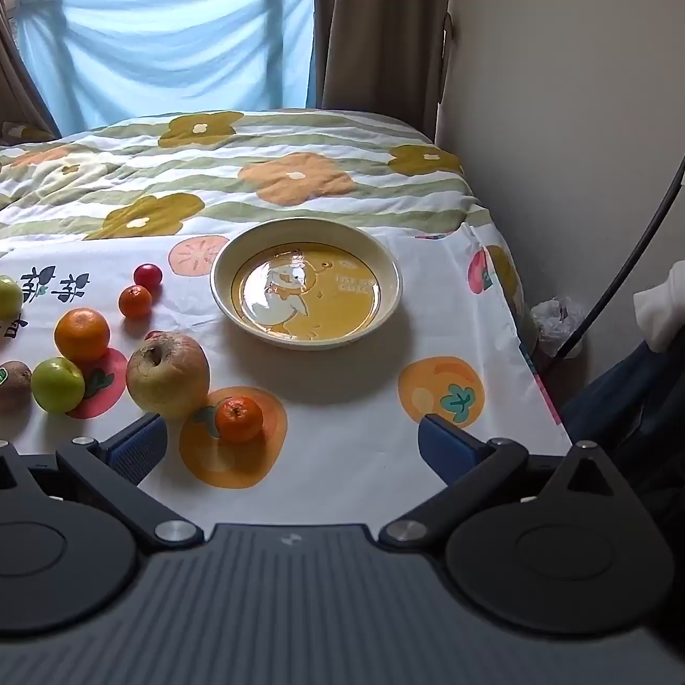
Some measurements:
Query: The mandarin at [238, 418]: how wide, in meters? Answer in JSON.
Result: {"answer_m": 0.040}
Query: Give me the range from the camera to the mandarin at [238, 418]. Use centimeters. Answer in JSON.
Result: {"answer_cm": 30.1}
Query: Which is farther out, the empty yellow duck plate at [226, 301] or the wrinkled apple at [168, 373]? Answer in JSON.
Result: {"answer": "empty yellow duck plate"}
